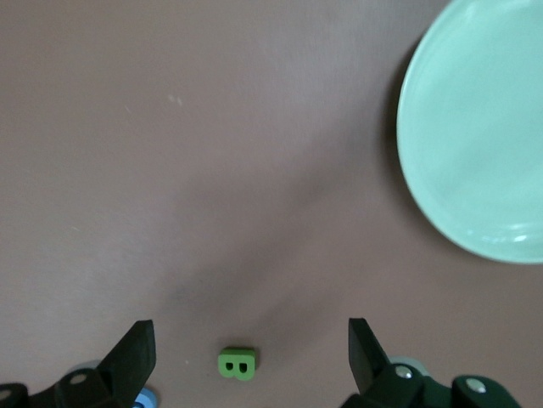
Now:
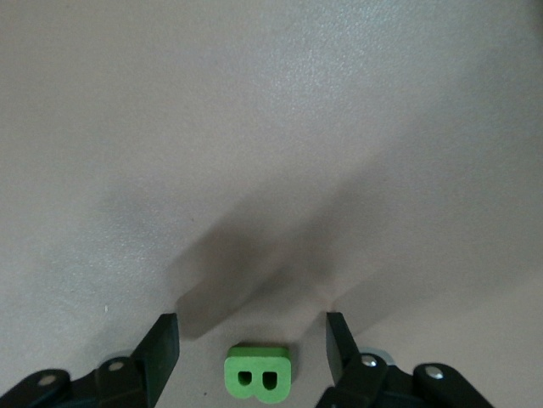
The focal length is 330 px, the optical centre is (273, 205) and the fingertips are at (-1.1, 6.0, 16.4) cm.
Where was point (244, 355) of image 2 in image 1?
[229, 353]
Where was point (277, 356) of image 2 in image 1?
[246, 354]
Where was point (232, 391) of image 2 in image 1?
[222, 373]
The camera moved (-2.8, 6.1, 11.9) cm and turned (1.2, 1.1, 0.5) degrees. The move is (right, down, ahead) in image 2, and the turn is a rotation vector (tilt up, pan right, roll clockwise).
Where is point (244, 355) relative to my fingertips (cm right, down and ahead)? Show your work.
In image 1: (229, 353)
Lens distortion: small
With the camera's turn undone = (229, 353) rotated by (-1.2, -1.1, -0.5) degrees = (223, 362)
Shift in x = 223 − 244 = -21 px
Pixels from centre = 223 − 273 = -50 px
Depth = (focal length × move right − pixels from centre × move ahead) ÷ shift = (330 × (-2.8) − (-50) × 11.9) ÷ (-21) = (-924 − (-595)) ÷ (-21) = -329 ÷ (-21) = 15.7 cm
Right of the camera = (x − centre x) × depth ÷ focal length = (244 − 273) × 15.7 ÷ 330 = -1.4 cm
Down from the camera = (y − centre y) × depth ÷ focal length = (355 − 205) × 15.7 ÷ 330 = 7.1 cm
From the fingertips = (right, down, depth) − fingertips = (-1.4, 7.1, 15.7) − (-1.1, 6.0, 16.4) = (-0.3, 1.1, -0.7) cm
Between the fingers? maybe
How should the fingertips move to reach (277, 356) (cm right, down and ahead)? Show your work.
In image 1: (246, 354)
Lens distortion: small
With the camera's turn undone = (246, 354) rotated by (-1.2, -1.1, -0.5) degrees = (241, 363)
Shift in x = 241 − 277 = -36 px
Pixels from centre = 241 − 273 = -32 px
Depth = (focal length × move right − pixels from centre × move ahead) ÷ shift = (330 × (-2.8) − (-32) × 11.9) ÷ (-36) = (-924 − (-380.8)) ÷ (-36) = -543.2 ÷ (-36) = 15.1 cm
Right of the camera = (x − centre x) × depth ÷ focal length = (277 − 273) × 15.1 ÷ 330 = 0.2 cm
Down from the camera = (y − centre y) × depth ÷ focal length = (356 − 205) × 15.1 ÷ 330 = 6.9 cm
From the fingertips = (right, down, depth) − fingertips = (0.2, 6.9, 15.1) − (-1.1, 6.0, 16.4) = (1.3, 0.9, -1.3) cm
Between the fingers? yes
